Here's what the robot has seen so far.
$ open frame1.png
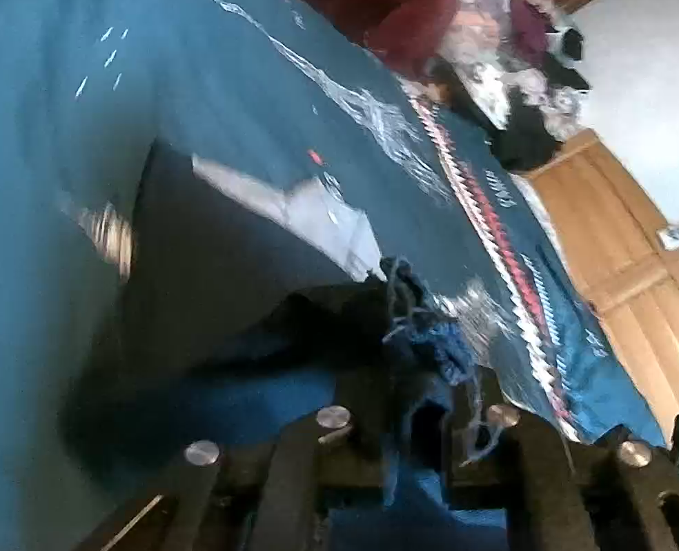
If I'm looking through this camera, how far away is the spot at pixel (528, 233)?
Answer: 120.9 cm
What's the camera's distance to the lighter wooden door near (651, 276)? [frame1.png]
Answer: 117.2 cm
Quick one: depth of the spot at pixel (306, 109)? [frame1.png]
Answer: 72.1 cm
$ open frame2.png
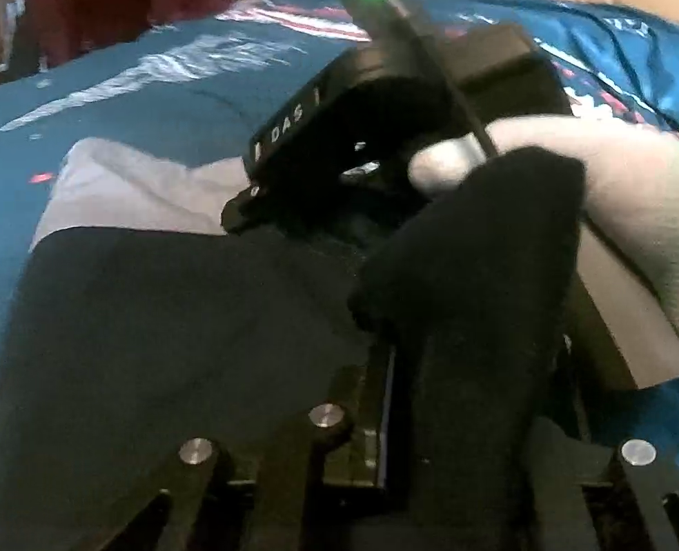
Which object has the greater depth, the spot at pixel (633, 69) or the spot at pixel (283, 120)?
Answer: The spot at pixel (633, 69)
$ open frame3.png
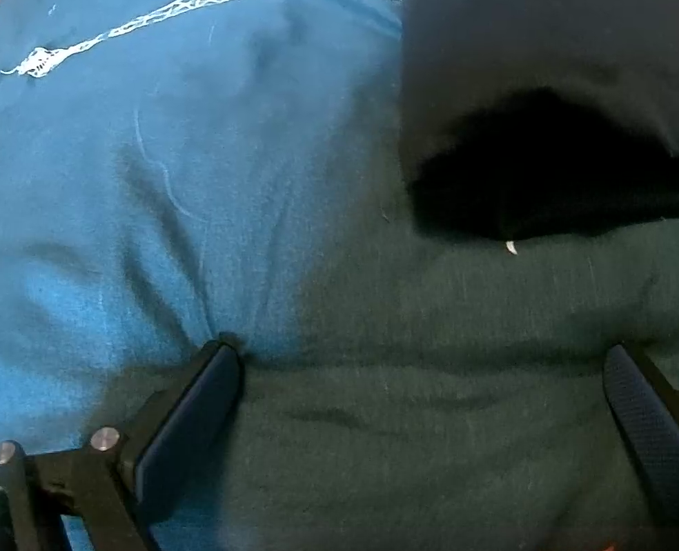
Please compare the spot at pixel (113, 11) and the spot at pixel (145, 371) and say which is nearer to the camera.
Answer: The spot at pixel (145, 371)
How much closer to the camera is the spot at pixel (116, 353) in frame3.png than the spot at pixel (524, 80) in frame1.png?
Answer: 144.1 cm
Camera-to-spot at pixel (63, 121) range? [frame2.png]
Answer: 50.5 cm
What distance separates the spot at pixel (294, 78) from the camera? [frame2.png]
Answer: 52.4 cm
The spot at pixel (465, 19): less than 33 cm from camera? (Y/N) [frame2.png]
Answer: N
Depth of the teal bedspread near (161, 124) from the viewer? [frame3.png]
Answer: 14.7 cm
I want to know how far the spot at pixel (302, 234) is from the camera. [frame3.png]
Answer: 11.5 cm
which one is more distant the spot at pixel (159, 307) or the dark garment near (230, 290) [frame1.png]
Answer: The dark garment near (230, 290)
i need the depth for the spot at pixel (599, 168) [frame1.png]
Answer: 146.8 cm
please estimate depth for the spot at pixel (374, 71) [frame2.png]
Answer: 12.1 cm
